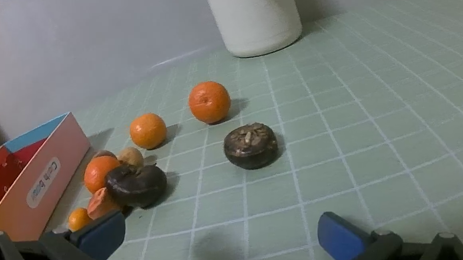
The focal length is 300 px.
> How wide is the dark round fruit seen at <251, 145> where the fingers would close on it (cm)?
I'd say 4.1 centimetres.
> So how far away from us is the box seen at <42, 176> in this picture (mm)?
The camera is 282 millimetres from the box seen at <42, 176>.
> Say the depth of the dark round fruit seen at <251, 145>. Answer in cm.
21.7 centimetres, roughly.
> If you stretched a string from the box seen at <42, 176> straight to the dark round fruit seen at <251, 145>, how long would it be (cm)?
Around 23.0 centimetres, point to point.
